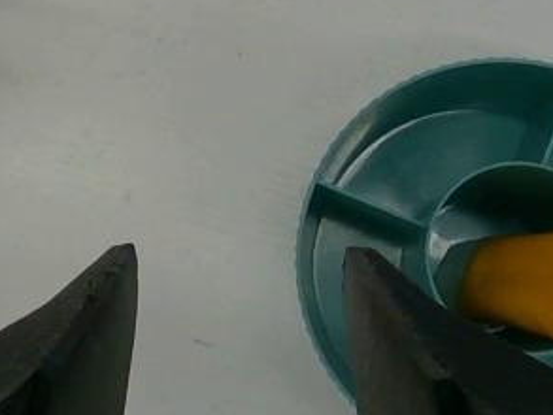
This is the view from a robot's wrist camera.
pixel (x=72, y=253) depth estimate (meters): 0.374
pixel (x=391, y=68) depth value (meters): 0.371
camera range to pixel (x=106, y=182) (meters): 0.376
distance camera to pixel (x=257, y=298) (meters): 0.363
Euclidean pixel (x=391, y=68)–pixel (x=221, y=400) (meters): 0.182
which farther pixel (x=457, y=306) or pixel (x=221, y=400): pixel (x=221, y=400)
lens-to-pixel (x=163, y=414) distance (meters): 0.360
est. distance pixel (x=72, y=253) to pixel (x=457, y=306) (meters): 0.192
